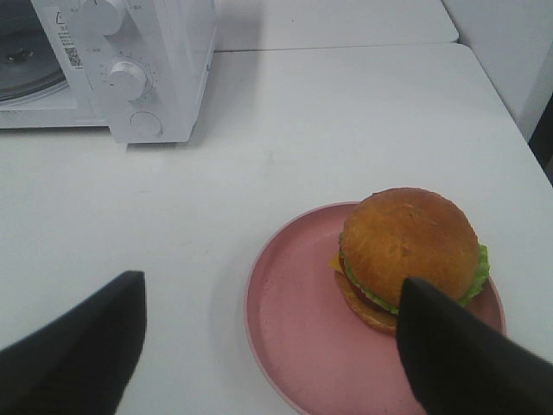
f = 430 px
Query: Are my fingertips within 20 in of the pink plate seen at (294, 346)? Write 1 for yes and 0 for no.
Result: 1
Query: How far are you from the burger? Measure from the fingertips.
Result: 7.7 in
